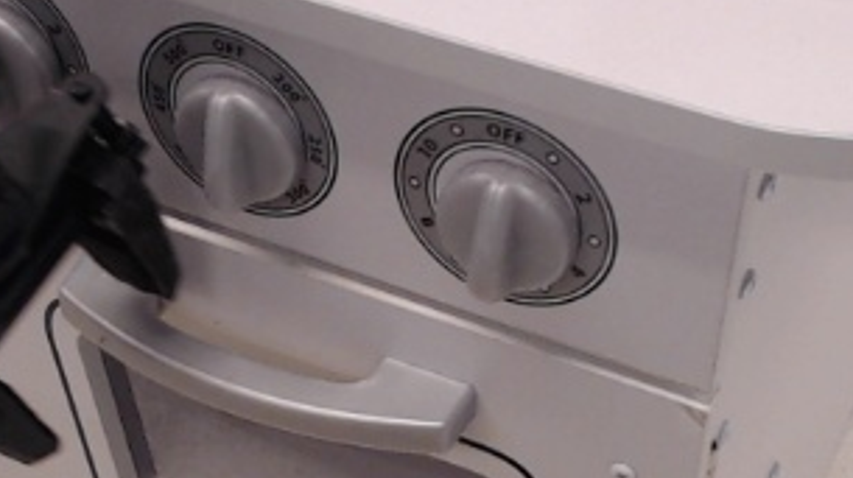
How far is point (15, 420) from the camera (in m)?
0.45
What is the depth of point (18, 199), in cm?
41.6
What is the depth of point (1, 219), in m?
0.41
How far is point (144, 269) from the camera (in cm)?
47.0
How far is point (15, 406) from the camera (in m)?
0.44
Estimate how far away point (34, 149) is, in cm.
43.2
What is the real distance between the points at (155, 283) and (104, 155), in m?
0.05
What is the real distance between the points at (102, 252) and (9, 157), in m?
0.06
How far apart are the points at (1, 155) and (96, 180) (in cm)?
2.5
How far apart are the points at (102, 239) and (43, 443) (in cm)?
5.8
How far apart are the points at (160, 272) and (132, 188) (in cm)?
3.4
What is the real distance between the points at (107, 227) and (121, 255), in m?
0.02
